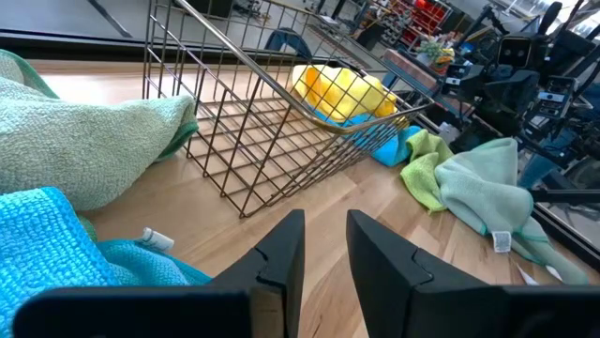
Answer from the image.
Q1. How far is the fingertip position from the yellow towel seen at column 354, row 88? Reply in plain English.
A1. The gap between the jaw tips and the yellow towel seen at column 354, row 88 is about 412 mm.

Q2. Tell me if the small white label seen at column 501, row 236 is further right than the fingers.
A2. yes

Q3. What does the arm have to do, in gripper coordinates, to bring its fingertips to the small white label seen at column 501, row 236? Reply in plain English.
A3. Measured from the fingertips in gripper coordinates, the small white label seen at column 501, row 236 lies 281 mm to the right, 185 mm down and 288 mm forward.

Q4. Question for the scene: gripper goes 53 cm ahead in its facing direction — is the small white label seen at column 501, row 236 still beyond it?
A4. no

